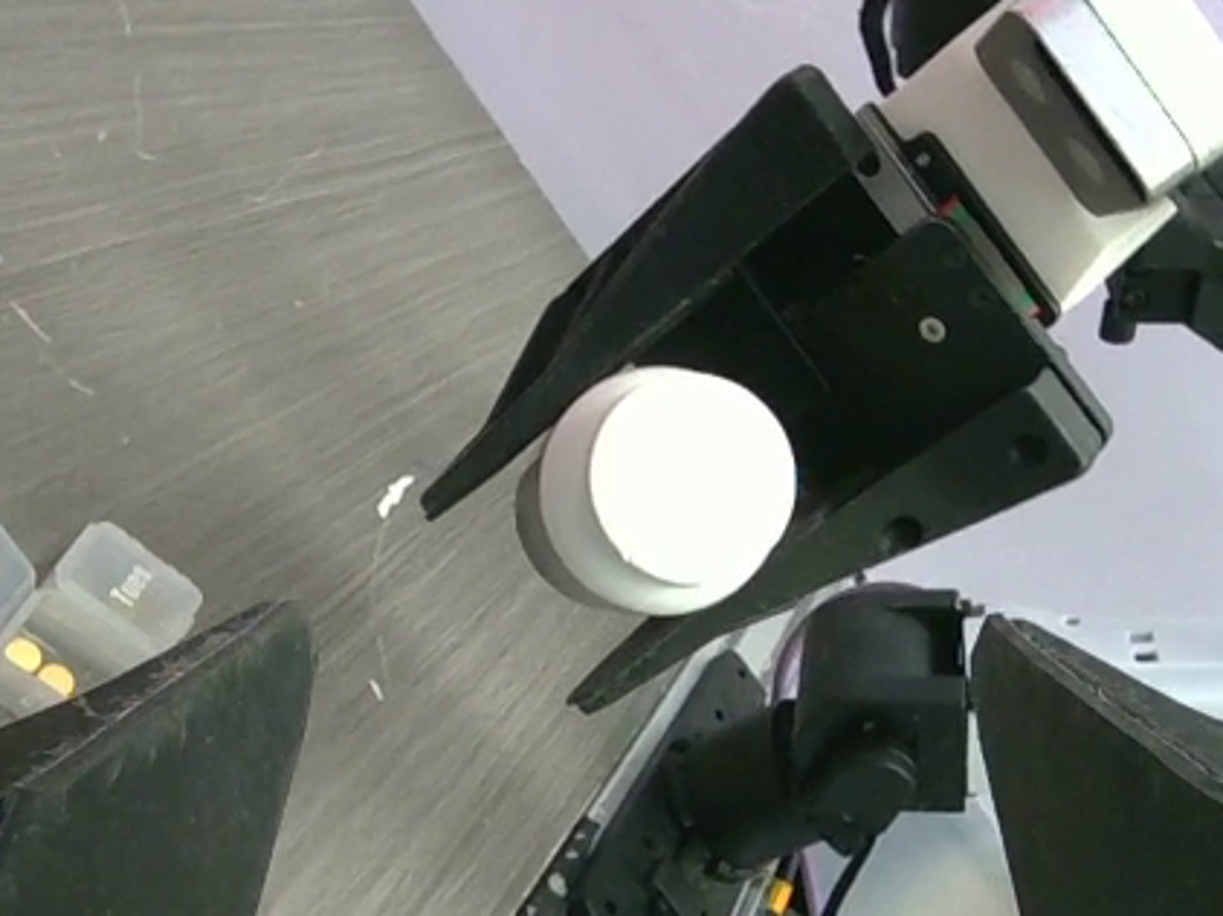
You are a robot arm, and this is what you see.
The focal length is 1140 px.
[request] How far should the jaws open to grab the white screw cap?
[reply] Somewhere near 4.7 cm.
